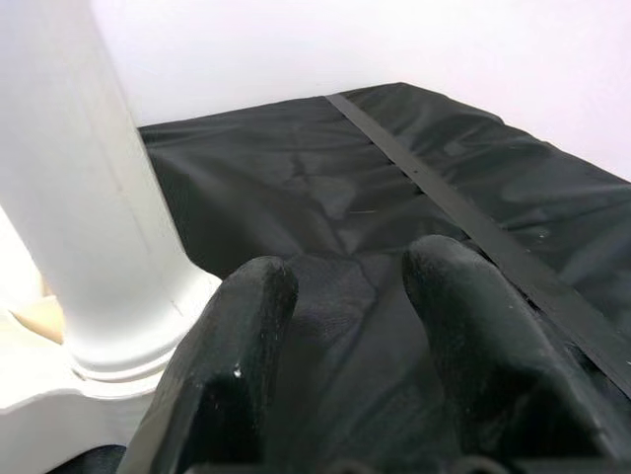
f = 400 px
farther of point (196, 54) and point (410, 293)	Point (196, 54).
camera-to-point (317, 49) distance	44.1 centimeters.
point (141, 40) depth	41.2 centimeters.
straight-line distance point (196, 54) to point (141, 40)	5.6 centimeters.
